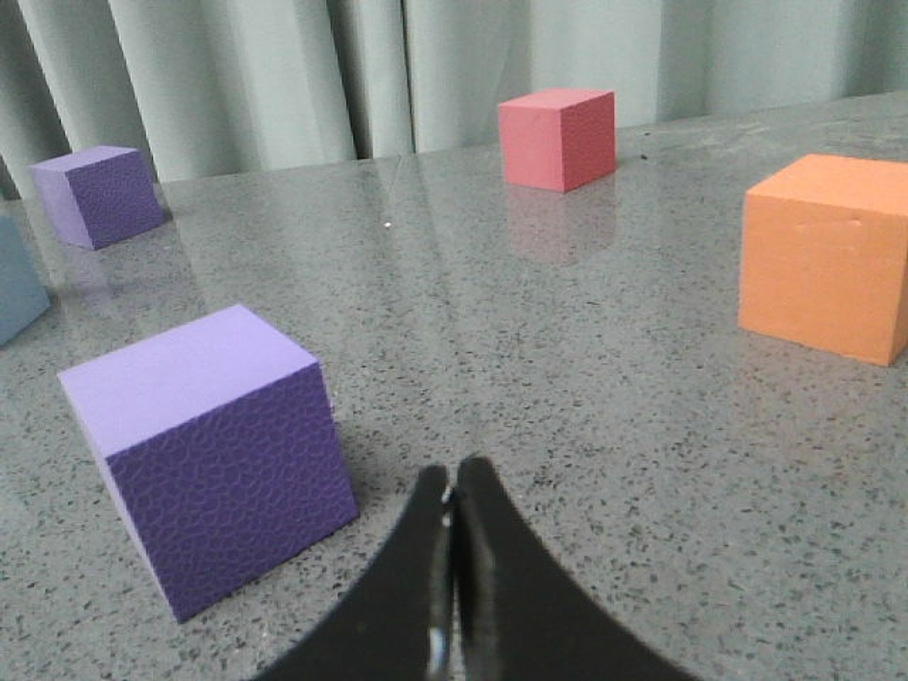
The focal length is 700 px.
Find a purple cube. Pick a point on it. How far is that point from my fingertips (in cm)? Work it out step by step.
Where the fingertips would meet: pixel (467, 516), depth ≈ 11.7 cm
Purple cube: pixel (214, 447), depth ≈ 19.1 cm
Ahead = object depth - fingertip depth = 19.1 - 11.7 = 7.4 cm
Right of the fingertips ≈ -6.7 cm
Down from the fingertips ≈ 0.2 cm
Straight-line distance = √(ahead² + right² + down²) = √(7.4² + (-6.7)² + 0.2²) = 10.0 cm
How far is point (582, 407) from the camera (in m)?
0.270
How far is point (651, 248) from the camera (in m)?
0.399
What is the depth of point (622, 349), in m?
0.305
